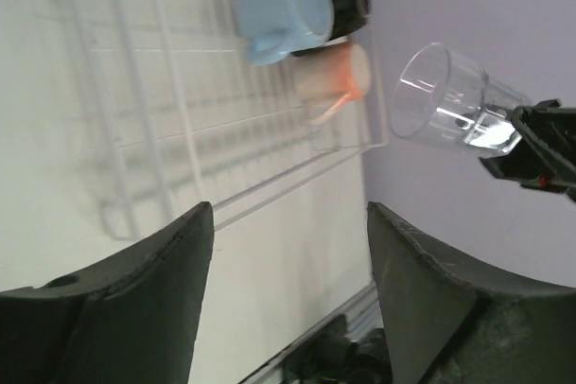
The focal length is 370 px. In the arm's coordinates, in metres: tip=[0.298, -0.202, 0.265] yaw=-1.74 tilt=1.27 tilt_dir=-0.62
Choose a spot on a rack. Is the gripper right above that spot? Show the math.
Rack: pixel (183, 125)
Where the gripper would land: (37, 218)
Offset right in the image: about 0.141 m
Offset up in the image: about 0.109 m
Image right, in the arm's axes = (cos(yaw), sin(yaw)) = (cos(-1.74), sin(-1.74)) = (-0.168, -0.986)
Image up, in the arm's axes = (-sin(yaw), cos(yaw)) = (0.986, -0.168)
Move = offset right * image right + offset up * image up = 0.141 * (-0.168, -0.986) + 0.109 * (0.986, -0.168) = (0.084, -0.157) m
New position = tip + move = (0.298, -0.202) + (0.084, -0.157) = (0.382, -0.359) m
Length of the move = sqrt(0.084^2 + (-0.157)^2) = 0.178 m
Lined up (within 0.02 m)? 0.178 >= 0.02, so no
